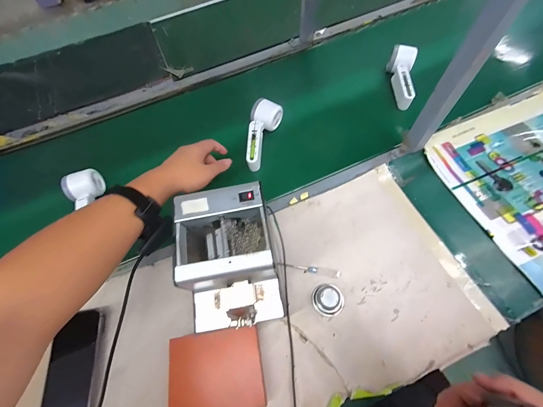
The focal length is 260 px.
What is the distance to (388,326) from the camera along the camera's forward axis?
404 mm

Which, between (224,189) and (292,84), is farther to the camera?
(292,84)

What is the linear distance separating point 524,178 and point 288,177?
1.530ft

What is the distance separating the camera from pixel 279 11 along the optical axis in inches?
36.66

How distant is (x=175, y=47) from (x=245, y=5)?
0.306 metres

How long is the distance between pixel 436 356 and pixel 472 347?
56 millimetres

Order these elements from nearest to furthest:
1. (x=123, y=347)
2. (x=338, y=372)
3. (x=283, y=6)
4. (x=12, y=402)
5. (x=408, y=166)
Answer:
1. (x=12, y=402)
2. (x=338, y=372)
3. (x=123, y=347)
4. (x=408, y=166)
5. (x=283, y=6)

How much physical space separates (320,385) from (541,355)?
3.449 ft

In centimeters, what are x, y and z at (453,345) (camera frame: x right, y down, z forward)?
(26.9, 21.0, 38.1)

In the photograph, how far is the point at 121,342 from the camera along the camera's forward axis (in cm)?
42.5

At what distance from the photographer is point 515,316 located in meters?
0.399

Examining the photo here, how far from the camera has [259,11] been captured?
3.033 feet

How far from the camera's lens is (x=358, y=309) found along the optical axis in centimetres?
42.0

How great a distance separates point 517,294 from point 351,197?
30.1 centimetres

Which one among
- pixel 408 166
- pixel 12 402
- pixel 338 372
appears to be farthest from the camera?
pixel 408 166

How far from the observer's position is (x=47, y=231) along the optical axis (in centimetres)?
28.8

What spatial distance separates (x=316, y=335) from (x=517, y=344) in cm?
109.9

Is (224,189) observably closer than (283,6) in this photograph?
Yes

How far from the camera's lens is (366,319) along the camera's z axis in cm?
41.1

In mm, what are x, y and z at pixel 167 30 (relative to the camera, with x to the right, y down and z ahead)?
(-335, -555, 828)

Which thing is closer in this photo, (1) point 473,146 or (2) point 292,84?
(1) point 473,146

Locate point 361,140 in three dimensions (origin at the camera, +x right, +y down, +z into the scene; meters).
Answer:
(0.220, -0.154, 0.630)

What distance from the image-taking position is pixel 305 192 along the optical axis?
0.507m
